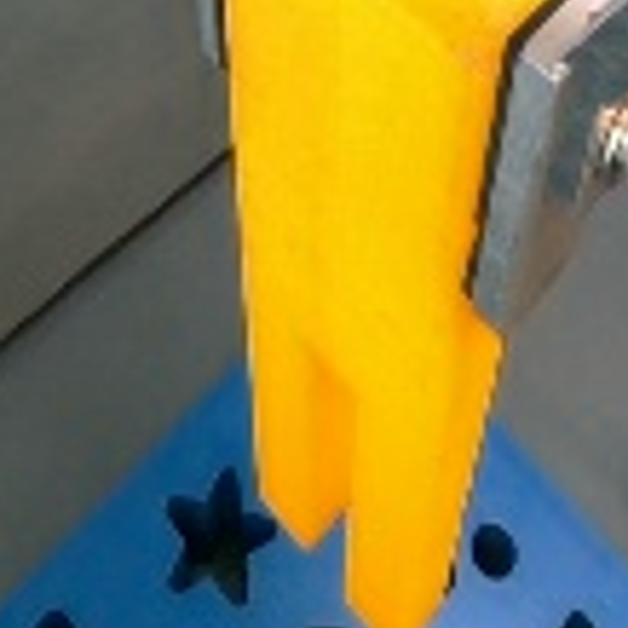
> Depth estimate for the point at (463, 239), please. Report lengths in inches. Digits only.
5.3
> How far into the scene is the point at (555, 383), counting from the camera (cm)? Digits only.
45.9
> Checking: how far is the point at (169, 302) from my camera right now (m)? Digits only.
0.467
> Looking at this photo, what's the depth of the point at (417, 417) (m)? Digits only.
0.166
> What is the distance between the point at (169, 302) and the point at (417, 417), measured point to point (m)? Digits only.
0.315
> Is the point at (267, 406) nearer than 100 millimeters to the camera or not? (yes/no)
no
